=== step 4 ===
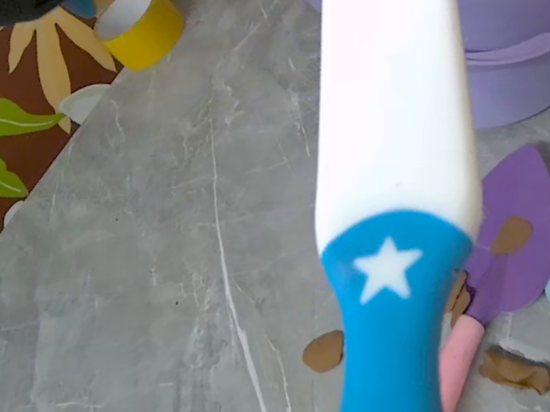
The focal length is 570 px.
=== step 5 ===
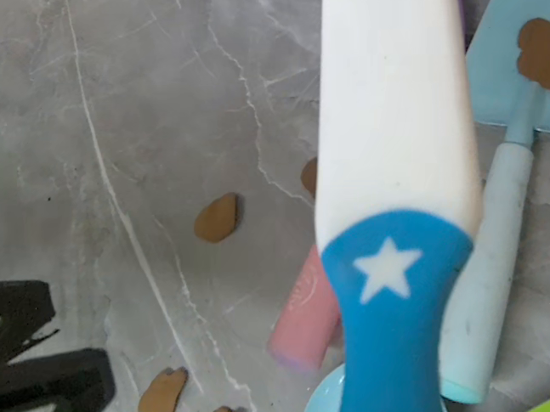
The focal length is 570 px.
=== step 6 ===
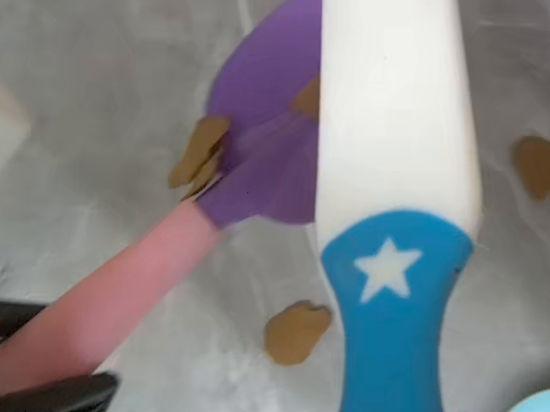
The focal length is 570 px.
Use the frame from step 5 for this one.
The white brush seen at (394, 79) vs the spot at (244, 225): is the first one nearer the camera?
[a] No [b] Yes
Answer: b
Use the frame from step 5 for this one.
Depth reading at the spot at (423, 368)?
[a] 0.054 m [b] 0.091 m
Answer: b
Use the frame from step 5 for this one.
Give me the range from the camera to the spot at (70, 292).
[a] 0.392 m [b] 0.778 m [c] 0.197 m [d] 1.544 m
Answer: a
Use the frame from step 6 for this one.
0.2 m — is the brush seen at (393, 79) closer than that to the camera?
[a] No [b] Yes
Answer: b
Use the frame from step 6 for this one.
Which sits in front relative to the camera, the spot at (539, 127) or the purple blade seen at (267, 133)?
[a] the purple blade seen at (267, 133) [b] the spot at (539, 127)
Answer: a
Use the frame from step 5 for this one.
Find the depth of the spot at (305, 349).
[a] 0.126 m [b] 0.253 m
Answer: b
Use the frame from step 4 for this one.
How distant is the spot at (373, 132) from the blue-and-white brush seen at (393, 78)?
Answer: 0.013 m
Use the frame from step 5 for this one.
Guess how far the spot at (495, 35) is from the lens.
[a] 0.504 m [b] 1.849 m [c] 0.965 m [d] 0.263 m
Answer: d
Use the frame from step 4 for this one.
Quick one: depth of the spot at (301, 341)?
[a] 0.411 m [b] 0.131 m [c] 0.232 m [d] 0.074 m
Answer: a
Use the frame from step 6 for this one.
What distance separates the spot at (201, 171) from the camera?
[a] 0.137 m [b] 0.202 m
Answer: b
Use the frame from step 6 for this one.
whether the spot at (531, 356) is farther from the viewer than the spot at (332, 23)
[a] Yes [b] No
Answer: a
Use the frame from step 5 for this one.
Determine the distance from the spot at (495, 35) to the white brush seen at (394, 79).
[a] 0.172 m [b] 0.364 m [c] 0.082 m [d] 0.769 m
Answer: a
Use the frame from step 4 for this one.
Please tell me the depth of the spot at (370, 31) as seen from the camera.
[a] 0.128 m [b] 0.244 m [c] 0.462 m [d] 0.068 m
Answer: a
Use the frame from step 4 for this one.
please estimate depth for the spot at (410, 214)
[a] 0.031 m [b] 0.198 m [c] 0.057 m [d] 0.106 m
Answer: d
